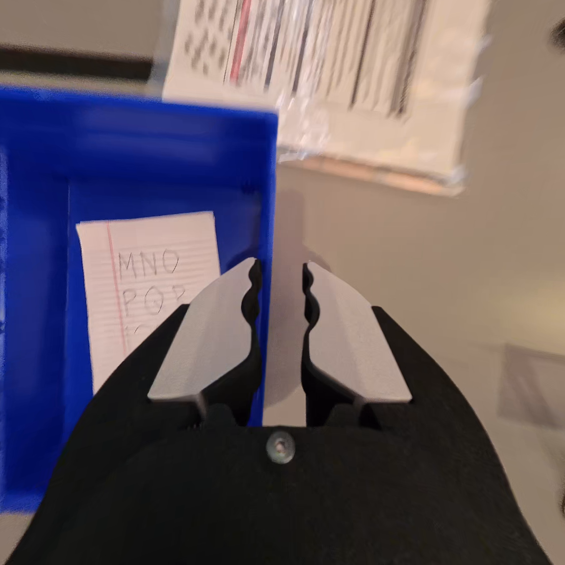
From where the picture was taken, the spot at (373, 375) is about 68 mm away.
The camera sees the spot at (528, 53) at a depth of 248 mm.
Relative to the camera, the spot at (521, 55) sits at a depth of 246 mm.
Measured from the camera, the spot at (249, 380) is 71 mm away.
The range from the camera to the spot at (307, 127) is 227 mm.
